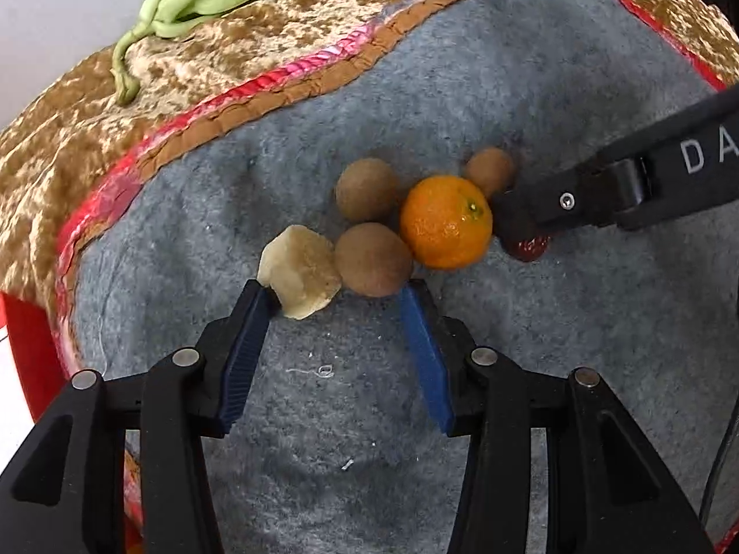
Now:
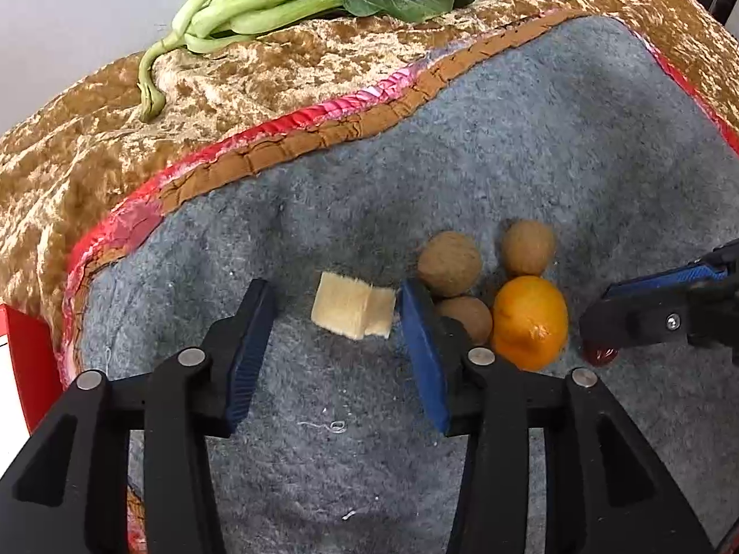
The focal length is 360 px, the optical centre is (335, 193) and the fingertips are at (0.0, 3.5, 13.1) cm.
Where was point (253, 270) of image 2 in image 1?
[228, 221]
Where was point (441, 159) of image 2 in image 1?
[403, 104]
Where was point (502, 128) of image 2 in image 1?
[459, 72]
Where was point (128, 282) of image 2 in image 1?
[114, 249]
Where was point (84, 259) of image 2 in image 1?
[72, 238]
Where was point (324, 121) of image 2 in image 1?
[287, 81]
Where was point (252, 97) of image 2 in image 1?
[219, 69]
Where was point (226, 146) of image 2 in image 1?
[196, 113]
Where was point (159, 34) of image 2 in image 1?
[129, 25]
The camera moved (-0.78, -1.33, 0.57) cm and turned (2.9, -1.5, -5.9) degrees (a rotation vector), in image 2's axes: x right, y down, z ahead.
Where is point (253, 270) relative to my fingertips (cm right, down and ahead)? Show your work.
Match in image 1: (228, 221)
Lens distortion: too large to triangulate
Estimated depth ~ 12.1 cm
Right of the camera ~ -2.9 cm
Down from the camera ~ 2.7 cm
Offset = (right, down, depth) - fingertips = (-2.9, 2.7, 12.1) - (0.0, 3.5, 13.1) = (-2.9, -0.8, -1.0) cm
Between the fingers? maybe
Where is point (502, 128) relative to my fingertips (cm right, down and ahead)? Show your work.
Match in image 1: (459, 72)
Lens distortion: too large to triangulate
Estimated depth ~ 14.2 cm
Right of the camera ~ 7.2 cm
Down from the camera ~ -2.8 cm
Offset = (right, down, depth) - fingertips = (7.2, -2.8, 14.2) - (0.0, 3.5, 13.1) = (7.2, -6.3, 1.1) cm
Between the fingers? no
